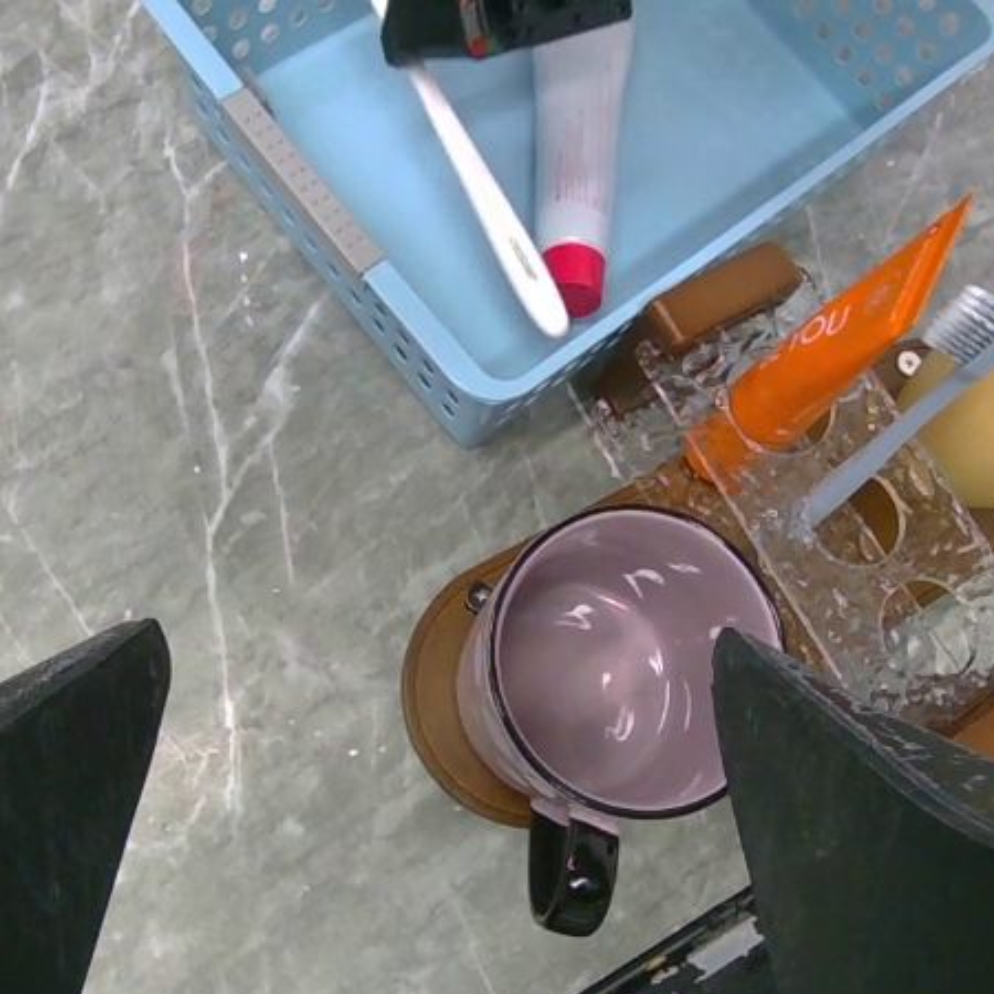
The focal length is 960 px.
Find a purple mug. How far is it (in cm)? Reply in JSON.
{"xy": [624, 590], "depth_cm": 33.5}
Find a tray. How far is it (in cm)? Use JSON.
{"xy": [778, 82], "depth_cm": 46.7}
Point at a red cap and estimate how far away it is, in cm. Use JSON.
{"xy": [577, 263], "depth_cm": 38.9}
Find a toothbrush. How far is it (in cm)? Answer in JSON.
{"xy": [513, 248], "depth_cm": 37.2}
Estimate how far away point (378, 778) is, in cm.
35.9
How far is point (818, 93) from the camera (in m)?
0.467
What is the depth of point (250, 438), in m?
0.382
